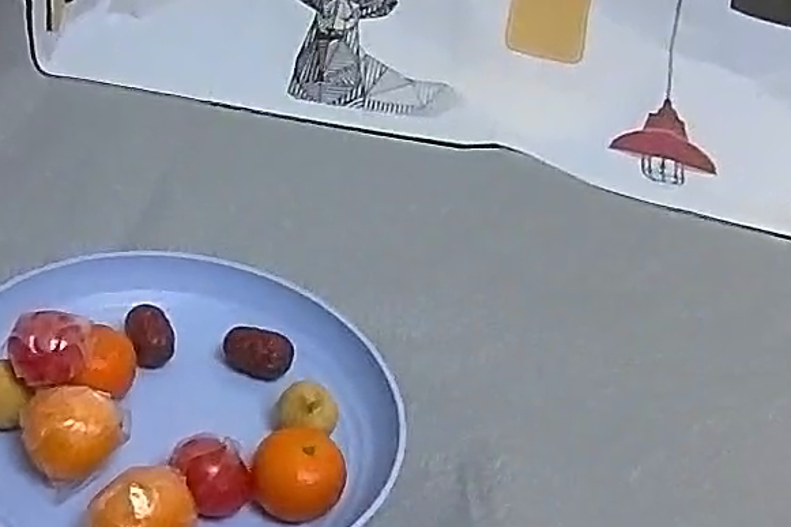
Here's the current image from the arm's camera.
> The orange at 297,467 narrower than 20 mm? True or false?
False
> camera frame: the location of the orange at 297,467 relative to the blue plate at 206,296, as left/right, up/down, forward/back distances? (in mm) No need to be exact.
40 right, then 70 down, then 100 back
